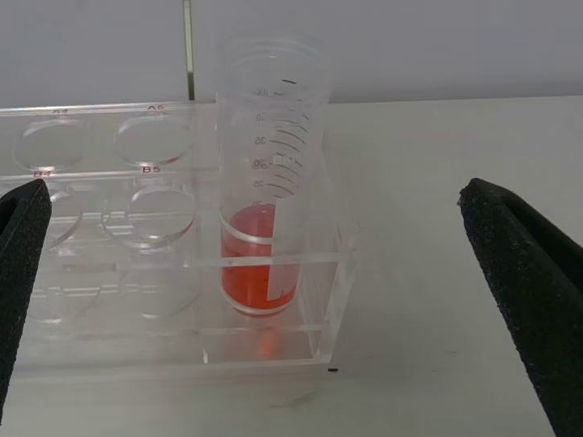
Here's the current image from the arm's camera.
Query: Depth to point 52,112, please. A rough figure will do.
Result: Roughly 32 centimetres from the viewpoint.
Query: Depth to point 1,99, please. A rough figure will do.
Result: Roughly 31 centimetres from the viewpoint.
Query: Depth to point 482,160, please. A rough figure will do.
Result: Roughly 34 centimetres from the viewpoint.
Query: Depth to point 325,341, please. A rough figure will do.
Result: Roughly 24 centimetres from the viewpoint.
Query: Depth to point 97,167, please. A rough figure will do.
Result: Roughly 28 centimetres from the viewpoint.
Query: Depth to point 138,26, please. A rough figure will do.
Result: Roughly 29 centimetres from the viewpoint.
